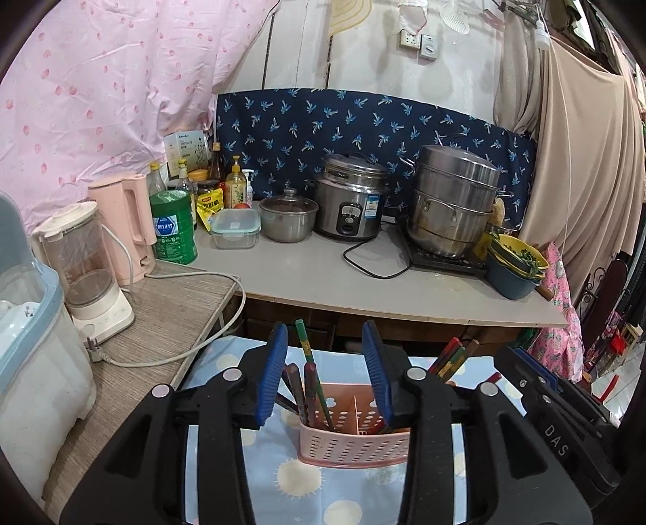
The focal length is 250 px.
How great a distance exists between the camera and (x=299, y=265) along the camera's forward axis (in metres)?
0.666

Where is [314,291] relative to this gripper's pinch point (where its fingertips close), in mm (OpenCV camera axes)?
(-21, 34, 440)

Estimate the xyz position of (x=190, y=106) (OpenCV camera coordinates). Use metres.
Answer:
(-0.499, -0.581, 0.692)

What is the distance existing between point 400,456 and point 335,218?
25.82 inches

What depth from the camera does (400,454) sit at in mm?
247

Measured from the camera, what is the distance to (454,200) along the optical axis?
1.994ft

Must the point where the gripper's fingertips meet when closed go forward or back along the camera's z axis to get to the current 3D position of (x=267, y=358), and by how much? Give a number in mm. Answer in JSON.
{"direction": "back", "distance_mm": 37}

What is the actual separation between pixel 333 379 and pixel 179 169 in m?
0.739

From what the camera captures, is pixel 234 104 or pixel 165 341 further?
pixel 234 104

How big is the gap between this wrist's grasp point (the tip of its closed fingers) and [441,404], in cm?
7.8

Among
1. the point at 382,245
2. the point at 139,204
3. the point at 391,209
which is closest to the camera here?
the point at 139,204

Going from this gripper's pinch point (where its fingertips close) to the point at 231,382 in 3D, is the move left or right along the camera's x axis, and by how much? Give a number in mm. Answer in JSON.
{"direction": "left", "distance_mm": 32}

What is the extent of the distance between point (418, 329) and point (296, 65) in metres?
1.138

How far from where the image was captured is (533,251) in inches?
25.21

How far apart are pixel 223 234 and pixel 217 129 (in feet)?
1.958

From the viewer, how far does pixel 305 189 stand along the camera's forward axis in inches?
40.73

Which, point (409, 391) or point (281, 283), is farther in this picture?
point (281, 283)

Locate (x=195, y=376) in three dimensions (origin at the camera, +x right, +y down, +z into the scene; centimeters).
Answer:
(-22.9, 20.4, 36.4)

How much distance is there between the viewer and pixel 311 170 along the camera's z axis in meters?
0.983

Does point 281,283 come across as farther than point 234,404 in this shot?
Yes

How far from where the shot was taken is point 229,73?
781mm

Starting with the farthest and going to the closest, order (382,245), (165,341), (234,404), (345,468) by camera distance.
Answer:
(382,245)
(165,341)
(345,468)
(234,404)

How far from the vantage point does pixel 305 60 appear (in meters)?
0.815

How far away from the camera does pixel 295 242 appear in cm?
77.5

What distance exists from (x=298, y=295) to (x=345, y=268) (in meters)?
0.176

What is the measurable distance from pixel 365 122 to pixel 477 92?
0.610 metres

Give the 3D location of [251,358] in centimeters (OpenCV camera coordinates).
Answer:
(-3.0, 4.0, 9.5)
